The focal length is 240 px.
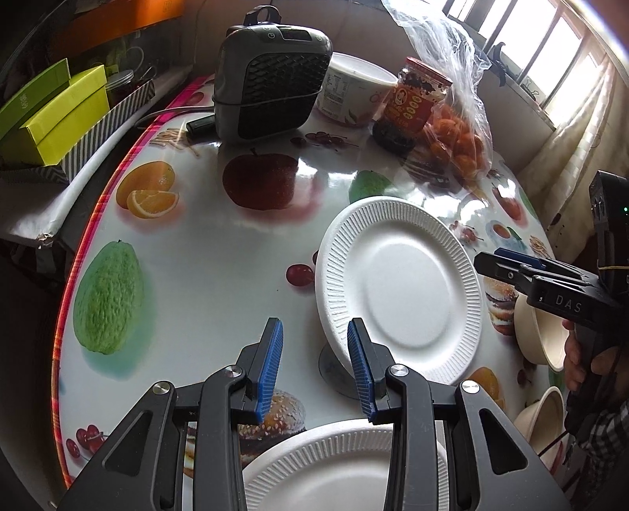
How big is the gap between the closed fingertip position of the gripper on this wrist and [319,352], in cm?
3.8

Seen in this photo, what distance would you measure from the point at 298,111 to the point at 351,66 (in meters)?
0.114

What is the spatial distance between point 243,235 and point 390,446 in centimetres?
19.3

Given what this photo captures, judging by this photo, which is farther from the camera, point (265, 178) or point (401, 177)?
point (401, 177)

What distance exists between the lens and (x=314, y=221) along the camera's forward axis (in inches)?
8.14

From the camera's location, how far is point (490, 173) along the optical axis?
38.3cm

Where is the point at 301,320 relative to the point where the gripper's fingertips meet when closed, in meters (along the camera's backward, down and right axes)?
(-0.035, 0.005, -0.008)

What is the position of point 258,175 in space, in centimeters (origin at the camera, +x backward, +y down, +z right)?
(-21.8, -8.5, -5.3)

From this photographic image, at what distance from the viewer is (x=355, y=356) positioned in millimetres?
92

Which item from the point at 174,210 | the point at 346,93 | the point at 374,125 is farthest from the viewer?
the point at 374,125

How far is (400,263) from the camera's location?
0.647 ft

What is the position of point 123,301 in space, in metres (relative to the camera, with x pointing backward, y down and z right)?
(-0.137, 0.028, -0.140)

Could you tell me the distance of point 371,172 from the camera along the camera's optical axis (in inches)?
10.21

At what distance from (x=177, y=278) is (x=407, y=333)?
0.587ft

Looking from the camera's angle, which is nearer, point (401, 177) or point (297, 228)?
point (297, 228)

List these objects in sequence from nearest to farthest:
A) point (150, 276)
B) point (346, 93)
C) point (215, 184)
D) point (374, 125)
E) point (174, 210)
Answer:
1. point (150, 276)
2. point (174, 210)
3. point (215, 184)
4. point (346, 93)
5. point (374, 125)

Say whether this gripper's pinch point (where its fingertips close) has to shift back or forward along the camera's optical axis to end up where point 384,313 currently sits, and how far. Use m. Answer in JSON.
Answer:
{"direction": "forward", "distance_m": 0.045}

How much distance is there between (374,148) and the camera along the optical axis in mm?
288

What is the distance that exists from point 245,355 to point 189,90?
0.417 metres

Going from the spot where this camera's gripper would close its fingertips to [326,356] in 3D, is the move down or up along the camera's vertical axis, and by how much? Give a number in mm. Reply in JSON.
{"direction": "down", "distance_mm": 29}

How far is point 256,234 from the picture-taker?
18.8 centimetres

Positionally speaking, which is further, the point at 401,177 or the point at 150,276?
the point at 401,177

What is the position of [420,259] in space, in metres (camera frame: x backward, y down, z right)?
(-0.206, -0.004, 0.098)

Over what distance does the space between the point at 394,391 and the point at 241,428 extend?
0.111m

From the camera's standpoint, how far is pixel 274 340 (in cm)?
9.9

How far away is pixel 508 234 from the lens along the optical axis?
29.2 centimetres

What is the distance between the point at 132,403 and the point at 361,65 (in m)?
0.440
